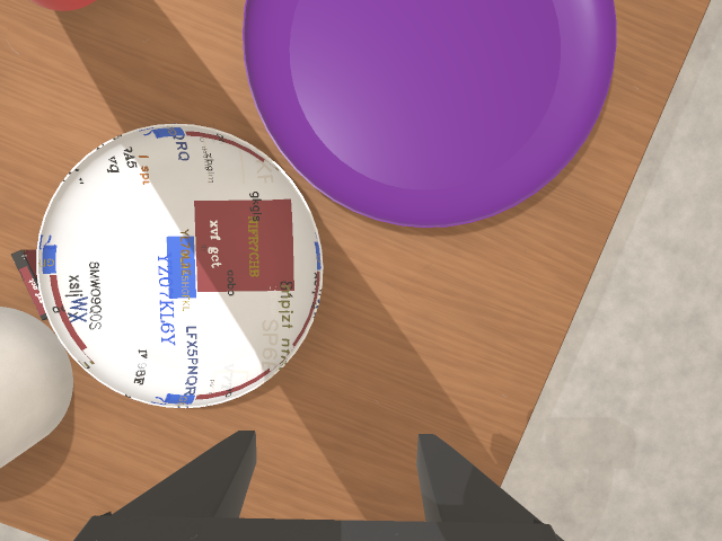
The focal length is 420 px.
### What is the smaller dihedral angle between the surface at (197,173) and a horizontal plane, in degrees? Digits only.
0

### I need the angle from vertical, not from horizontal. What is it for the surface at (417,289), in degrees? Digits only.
90

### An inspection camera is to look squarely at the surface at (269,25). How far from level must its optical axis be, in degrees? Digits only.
65

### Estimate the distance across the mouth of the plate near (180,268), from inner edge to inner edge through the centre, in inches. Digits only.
8

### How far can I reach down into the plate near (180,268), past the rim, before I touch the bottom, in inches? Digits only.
1

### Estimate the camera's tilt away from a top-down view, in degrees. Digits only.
4

